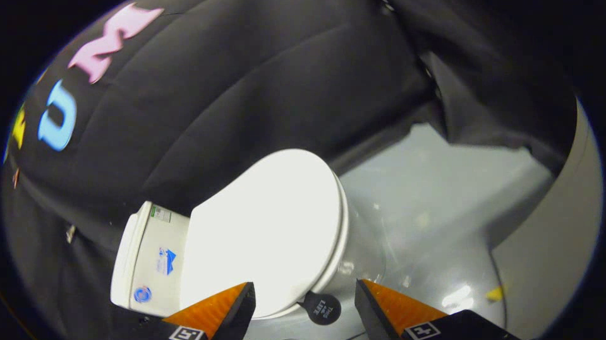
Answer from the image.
### The black cloth wall at (249, 78) nearer to the lens than the grey floor at (439, 198)? (yes/no)
no

### Distance of the grey floor at (439, 198) relative to the surface at (187, 251)?
approximately 0.668 metres

### Measure the black cloth wall at (249, 78) to the surface at (334, 105), straight line.
approximately 0.290 metres

### What's the distance to the surface at (334, 105) from the camera position?
approximately 0.664 metres

